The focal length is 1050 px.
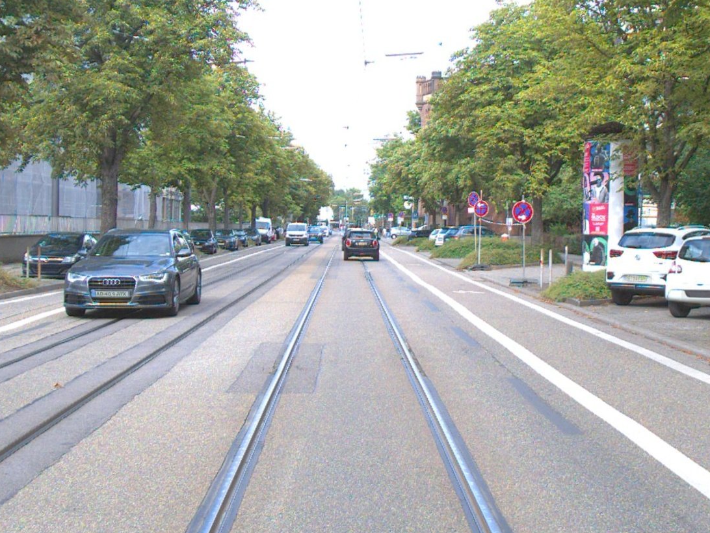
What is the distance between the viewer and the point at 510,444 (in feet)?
24.7

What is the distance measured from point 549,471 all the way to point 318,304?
14.8 metres

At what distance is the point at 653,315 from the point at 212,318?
8.19m

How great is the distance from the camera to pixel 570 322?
18242 mm

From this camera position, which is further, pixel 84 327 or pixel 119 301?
pixel 119 301

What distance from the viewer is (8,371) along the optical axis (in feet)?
36.0

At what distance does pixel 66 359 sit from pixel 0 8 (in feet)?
43.9

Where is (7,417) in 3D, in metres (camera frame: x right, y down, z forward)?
(-2.75, 1.14, 8.35)

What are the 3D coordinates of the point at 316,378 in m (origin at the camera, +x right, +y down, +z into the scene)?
(-0.39, 1.09, 10.77)

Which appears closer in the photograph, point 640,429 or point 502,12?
point 640,429

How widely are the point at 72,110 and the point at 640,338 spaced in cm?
2181

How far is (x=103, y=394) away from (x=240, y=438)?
2485 millimetres

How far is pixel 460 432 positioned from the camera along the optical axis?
8010 mm

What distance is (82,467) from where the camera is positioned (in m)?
6.70

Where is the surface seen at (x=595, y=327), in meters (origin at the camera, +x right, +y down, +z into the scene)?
(3.99, 0.96, 17.42)

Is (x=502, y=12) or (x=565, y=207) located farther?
(x=565, y=207)

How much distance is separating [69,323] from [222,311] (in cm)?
315

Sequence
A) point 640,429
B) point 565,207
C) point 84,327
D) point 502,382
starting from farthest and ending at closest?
point 565,207
point 84,327
point 502,382
point 640,429

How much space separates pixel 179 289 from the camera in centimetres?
1817

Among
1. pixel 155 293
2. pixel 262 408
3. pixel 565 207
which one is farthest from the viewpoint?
pixel 565 207

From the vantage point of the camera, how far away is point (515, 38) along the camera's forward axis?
4234 centimetres

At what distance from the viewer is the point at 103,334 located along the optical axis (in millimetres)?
14904

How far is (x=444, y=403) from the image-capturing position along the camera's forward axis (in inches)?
366
